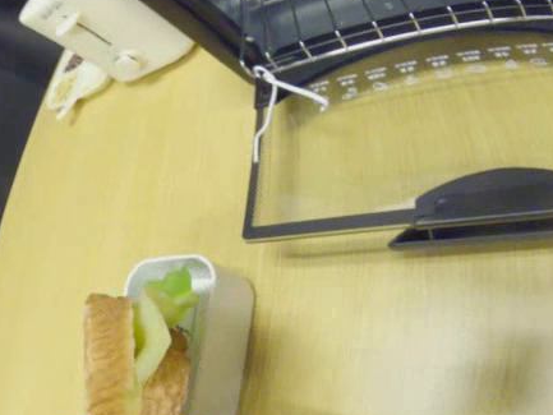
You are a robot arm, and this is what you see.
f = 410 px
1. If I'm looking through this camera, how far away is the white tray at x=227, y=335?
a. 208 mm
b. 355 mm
a. 208 mm
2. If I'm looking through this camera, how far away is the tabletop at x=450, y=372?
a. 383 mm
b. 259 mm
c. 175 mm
c. 175 mm
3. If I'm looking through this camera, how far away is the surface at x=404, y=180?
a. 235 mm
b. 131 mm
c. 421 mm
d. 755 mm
a. 235 mm
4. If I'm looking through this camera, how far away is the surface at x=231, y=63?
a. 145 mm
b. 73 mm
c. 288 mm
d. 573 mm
c. 288 mm
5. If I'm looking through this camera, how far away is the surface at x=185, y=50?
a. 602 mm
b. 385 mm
b. 385 mm
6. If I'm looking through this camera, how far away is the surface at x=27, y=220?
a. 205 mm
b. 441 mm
b. 441 mm
